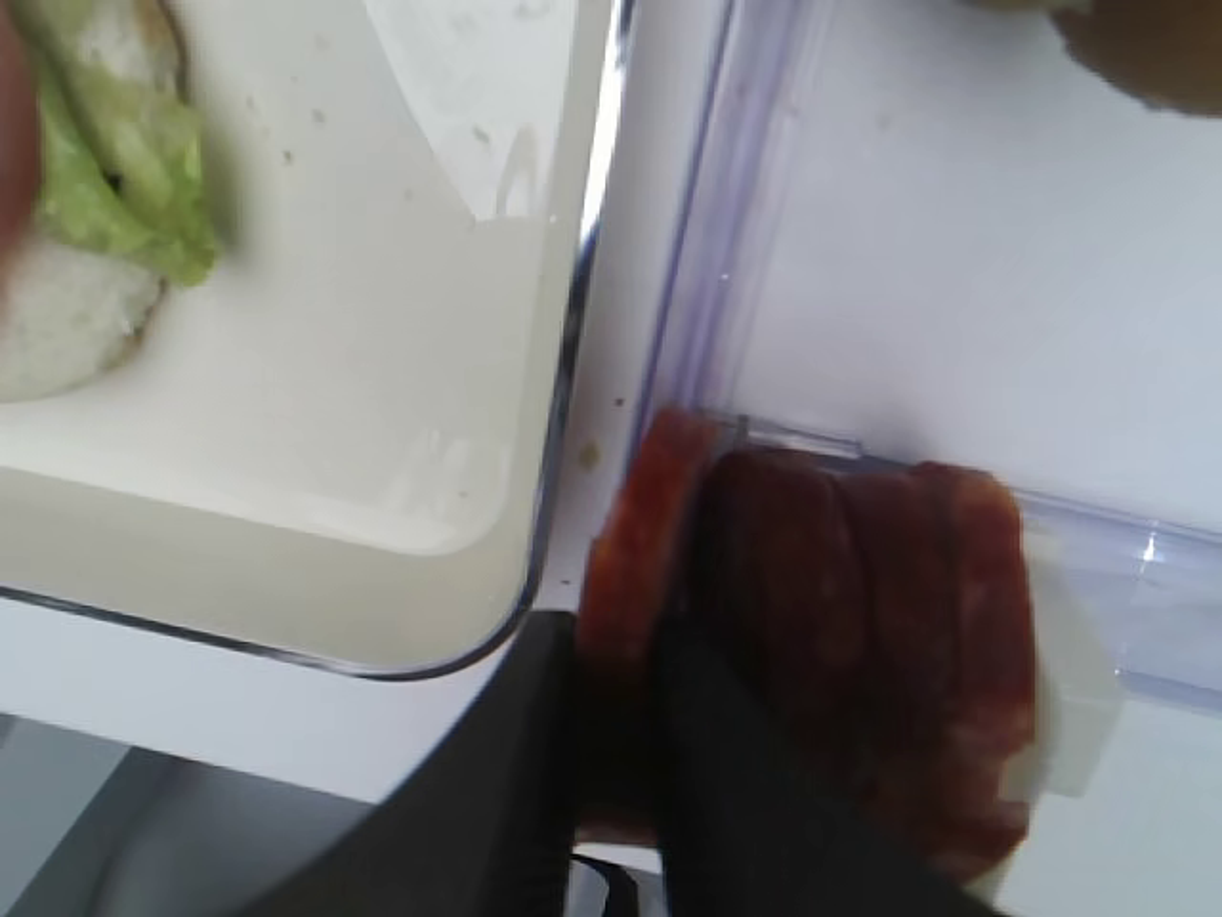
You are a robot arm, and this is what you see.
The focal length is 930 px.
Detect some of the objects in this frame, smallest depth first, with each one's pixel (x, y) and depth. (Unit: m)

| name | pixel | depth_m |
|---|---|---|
| green lettuce leaf | [125, 174] | 0.138 |
| clear plastic tray | [913, 230] | 0.147 |
| white bread bun | [69, 316] | 0.154 |
| white enamel tray | [335, 447] | 0.176 |

